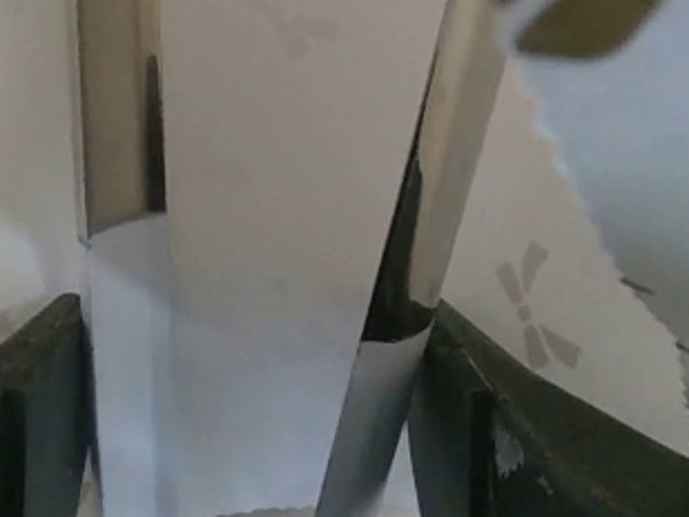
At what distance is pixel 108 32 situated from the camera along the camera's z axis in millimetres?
131

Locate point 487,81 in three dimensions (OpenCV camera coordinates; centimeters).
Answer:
(2.0, -2.6, 14.2)

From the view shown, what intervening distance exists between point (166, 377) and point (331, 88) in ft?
0.168

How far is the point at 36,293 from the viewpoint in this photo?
0.145 meters

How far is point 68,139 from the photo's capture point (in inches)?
5.31

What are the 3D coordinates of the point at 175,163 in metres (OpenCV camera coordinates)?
(-0.025, -0.014, 0.138)

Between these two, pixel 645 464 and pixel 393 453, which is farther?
pixel 393 453

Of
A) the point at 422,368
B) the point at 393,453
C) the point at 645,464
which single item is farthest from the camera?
the point at 393,453

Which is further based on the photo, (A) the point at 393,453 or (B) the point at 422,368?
(A) the point at 393,453

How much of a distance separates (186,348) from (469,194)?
4.9cm

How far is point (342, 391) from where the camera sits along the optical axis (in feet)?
0.512

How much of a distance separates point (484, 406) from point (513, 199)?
0.054 meters

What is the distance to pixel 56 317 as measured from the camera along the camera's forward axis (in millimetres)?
126

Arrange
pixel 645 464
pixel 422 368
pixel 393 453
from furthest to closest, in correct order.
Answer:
pixel 393 453, pixel 422 368, pixel 645 464

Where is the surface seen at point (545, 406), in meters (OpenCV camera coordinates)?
(0.020, 0.015, 0.100)

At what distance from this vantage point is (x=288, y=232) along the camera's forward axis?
0.475ft

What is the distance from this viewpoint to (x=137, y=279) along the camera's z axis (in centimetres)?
14.3

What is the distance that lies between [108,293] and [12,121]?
0.095 ft

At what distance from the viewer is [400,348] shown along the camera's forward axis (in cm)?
15.2

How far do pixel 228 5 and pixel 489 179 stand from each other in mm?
46

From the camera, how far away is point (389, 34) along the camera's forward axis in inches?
5.43
